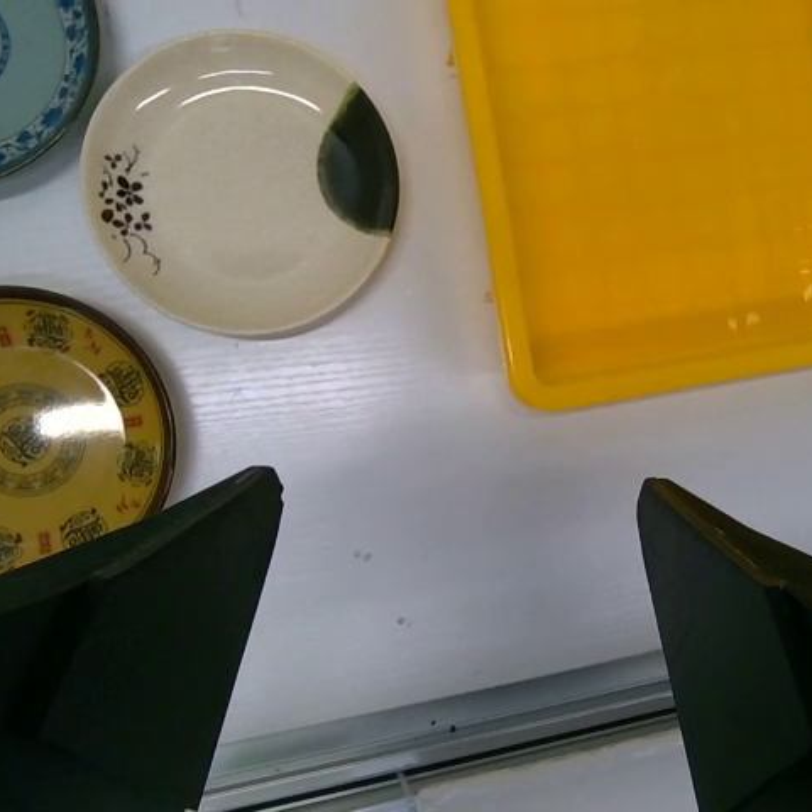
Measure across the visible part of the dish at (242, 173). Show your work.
Physical span ≈ 15.0 cm
Edge pixels: (83, 183), (398, 183)
Span in pixels = 398 − 83 = 315 px
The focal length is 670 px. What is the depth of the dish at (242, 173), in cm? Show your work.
Depth = focal length × physical span / span in pixels = 670 × 15.0 / 315 = 31.9 cm
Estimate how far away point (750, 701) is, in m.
0.09
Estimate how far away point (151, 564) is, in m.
0.09
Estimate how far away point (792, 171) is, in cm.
38.3
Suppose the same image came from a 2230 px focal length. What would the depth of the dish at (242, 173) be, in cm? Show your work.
Depth = focal length × physical span / span in pixels = 2230 × 15.0 / 315 = 106.2 cm
